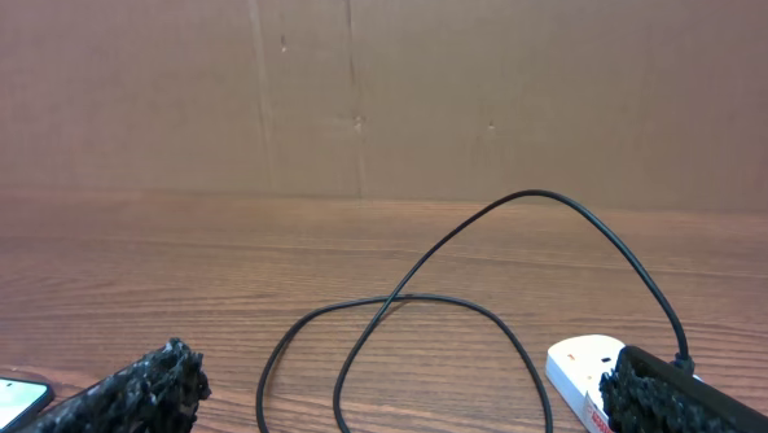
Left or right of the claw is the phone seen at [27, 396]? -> Left
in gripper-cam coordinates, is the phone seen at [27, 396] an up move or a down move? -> Down
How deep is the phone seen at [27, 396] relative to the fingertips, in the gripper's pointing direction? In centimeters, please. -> About 15.3 cm
